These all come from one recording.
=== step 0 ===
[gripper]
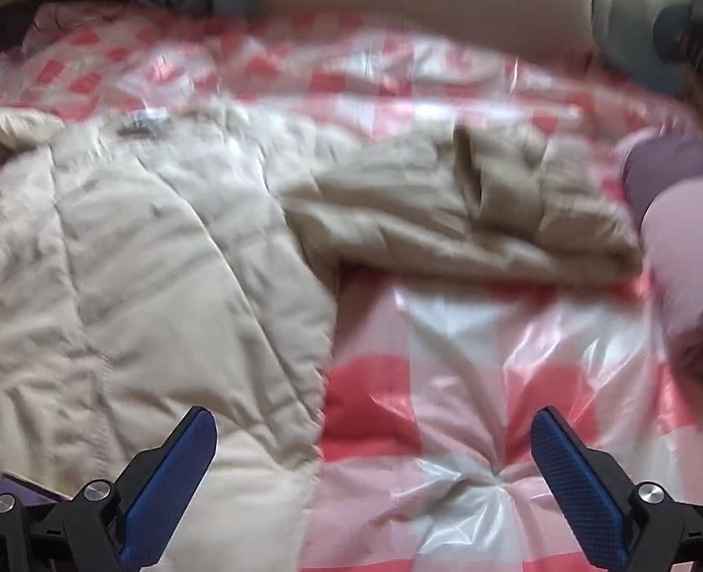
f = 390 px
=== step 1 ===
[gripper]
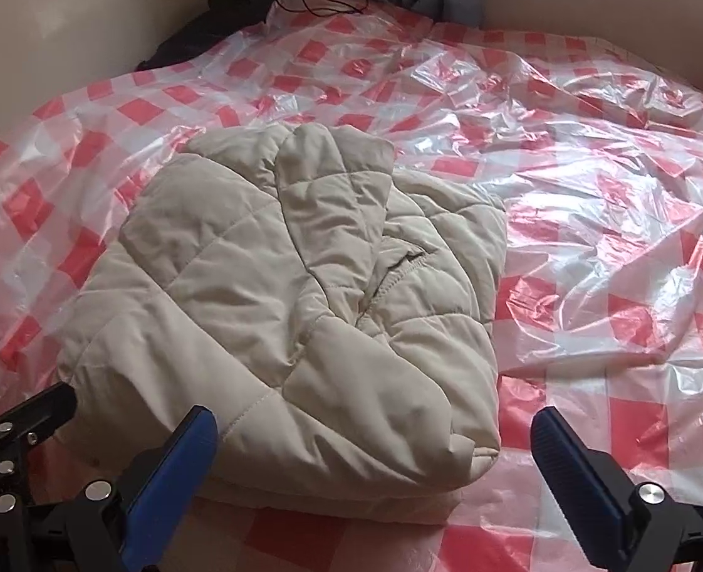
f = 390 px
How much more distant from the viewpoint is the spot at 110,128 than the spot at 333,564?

About 0.227 m further away.

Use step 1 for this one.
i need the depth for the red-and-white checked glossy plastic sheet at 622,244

Roughly 0.339 m from the viewpoint.

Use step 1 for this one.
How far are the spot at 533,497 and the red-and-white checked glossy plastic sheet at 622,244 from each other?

It's about 0.290 m.

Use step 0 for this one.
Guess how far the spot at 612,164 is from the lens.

About 0.450 m.

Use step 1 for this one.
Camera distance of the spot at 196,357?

Roughly 0.168 m.

